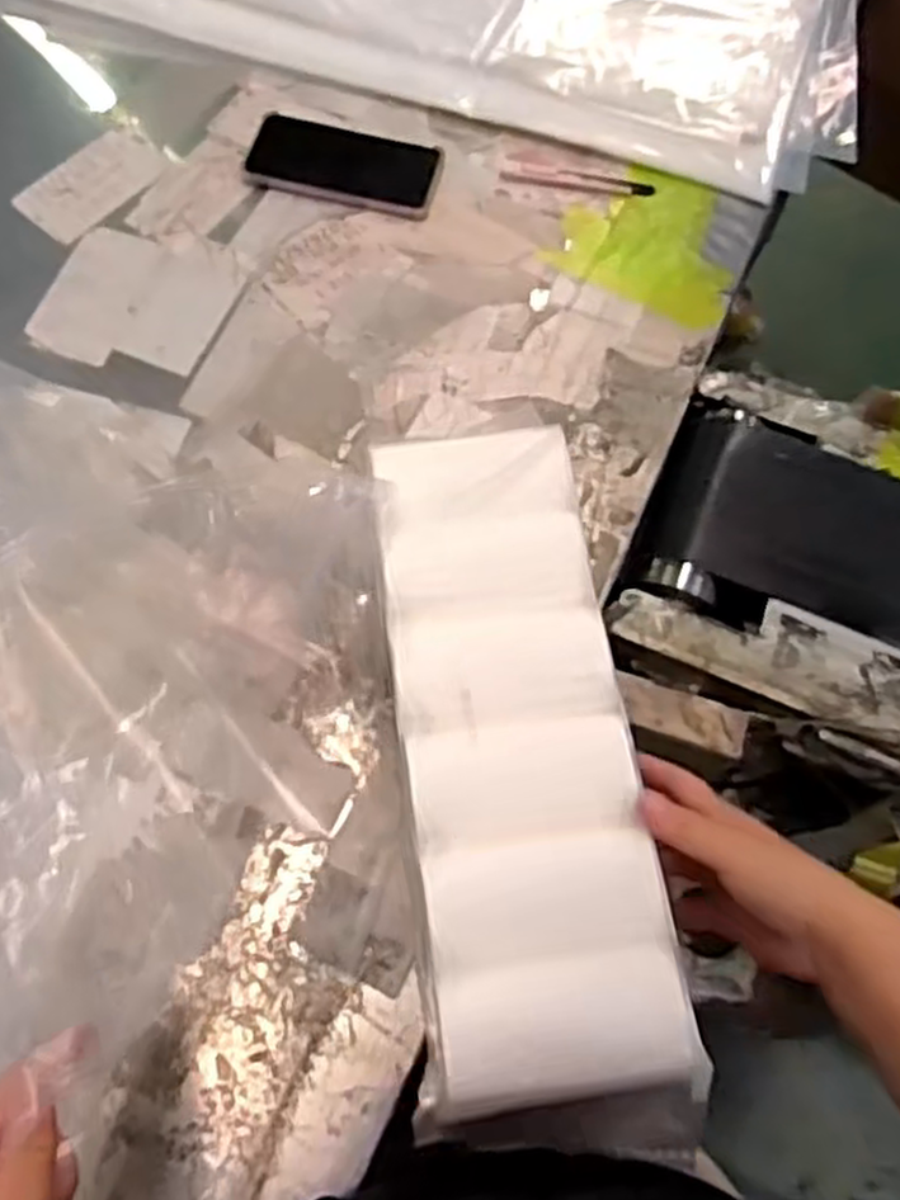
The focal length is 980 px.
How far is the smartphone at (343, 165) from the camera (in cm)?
84.6
